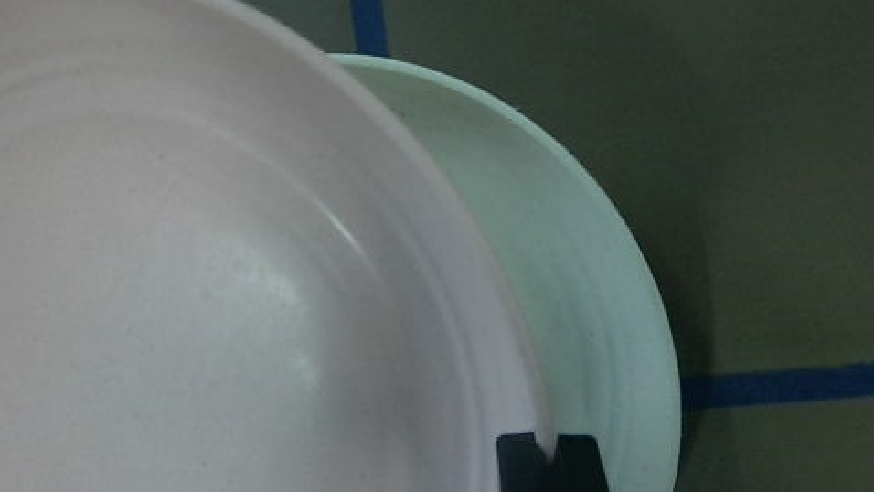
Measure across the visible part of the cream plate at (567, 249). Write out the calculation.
Physical span ≈ 12.3 cm
Opposite edges: (440, 74), (676, 467)
Span in the image = √((676 − 440)² + (467 − 74)²) = 458 px
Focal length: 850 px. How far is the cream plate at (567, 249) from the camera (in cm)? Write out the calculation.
Distance from the camera = focal length × physical span ÷ span in the image = 850 × 12.3 ÷ 458 = 22.8 cm
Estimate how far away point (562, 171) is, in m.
0.228
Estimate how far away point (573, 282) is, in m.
0.246
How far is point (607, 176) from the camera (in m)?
0.254
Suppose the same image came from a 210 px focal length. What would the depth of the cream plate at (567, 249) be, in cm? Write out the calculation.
Distance from the camera = focal length × physical span ÷ span in the image = 210 × 12.3 ÷ 458 = 5.6 cm
